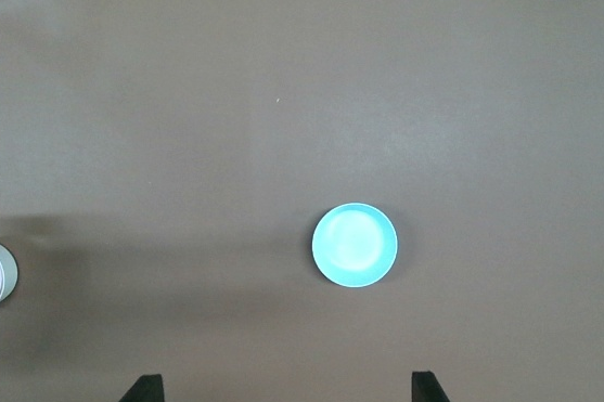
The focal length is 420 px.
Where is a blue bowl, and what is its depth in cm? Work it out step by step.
Location: (354, 246)
Edges: (311, 245), (397, 245)
Span in the image = 397 − 311 = 86 px
Physical span ≈ 12.4 cm
Depth = focal length × physical span ÷ span in the image = 420 × 12.4 ÷ 86 = 60.6 cm
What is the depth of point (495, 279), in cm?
63.8
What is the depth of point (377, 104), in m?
0.612
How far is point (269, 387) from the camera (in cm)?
66.5
